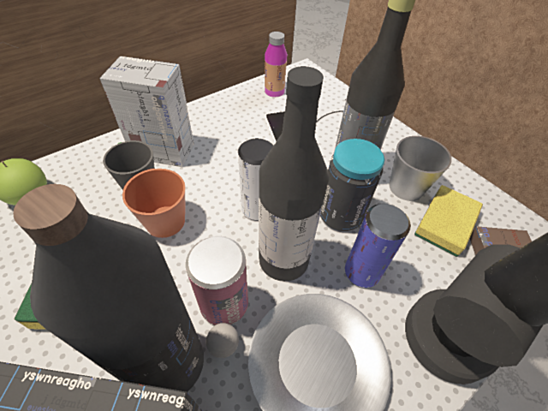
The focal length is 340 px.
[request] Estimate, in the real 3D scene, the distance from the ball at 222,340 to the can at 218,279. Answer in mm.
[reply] 91mm
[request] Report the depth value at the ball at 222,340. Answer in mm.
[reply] 404mm
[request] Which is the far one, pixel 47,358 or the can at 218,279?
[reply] Pixel 47,358
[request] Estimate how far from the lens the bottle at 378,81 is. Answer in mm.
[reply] 462mm
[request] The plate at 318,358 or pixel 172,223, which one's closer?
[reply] The plate at 318,358
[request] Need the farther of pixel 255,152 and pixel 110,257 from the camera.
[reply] Pixel 255,152
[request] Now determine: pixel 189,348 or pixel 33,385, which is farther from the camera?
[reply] Pixel 189,348
